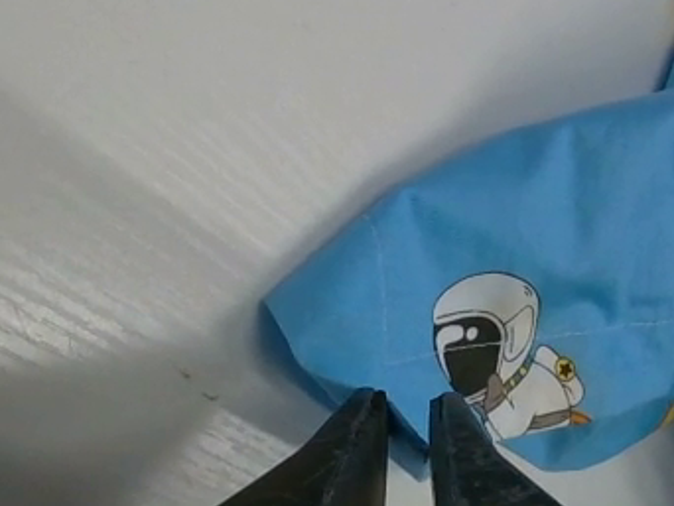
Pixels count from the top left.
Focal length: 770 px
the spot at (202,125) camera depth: 15.5 centimetres
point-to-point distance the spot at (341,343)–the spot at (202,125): 5.3 centimetres
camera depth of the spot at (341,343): 16.7 centimetres
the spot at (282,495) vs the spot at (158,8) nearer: the spot at (282,495)
